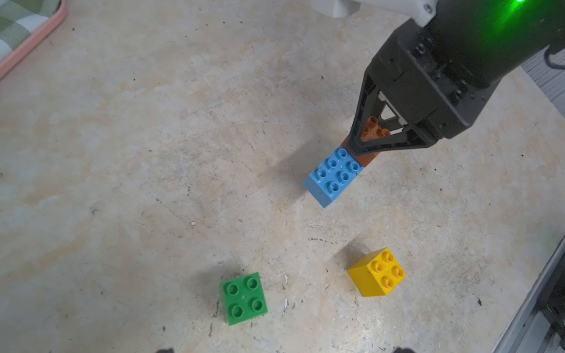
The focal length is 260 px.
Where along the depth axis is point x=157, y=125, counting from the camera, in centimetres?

27.1 centimetres

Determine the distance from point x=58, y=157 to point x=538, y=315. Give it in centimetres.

57.0 centimetres

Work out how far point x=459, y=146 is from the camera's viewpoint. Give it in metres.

0.400 metres

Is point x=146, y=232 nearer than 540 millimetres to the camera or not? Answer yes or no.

yes

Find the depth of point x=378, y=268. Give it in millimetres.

237 millimetres

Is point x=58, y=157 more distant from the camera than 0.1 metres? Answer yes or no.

yes

